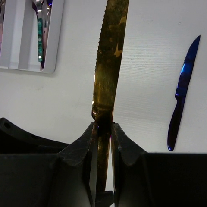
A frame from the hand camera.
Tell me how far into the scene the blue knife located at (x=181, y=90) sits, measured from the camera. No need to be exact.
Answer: 310 millimetres.
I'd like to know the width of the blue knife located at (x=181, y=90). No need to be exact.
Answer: 19 millimetres.
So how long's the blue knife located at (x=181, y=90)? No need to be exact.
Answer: 204 millimetres.
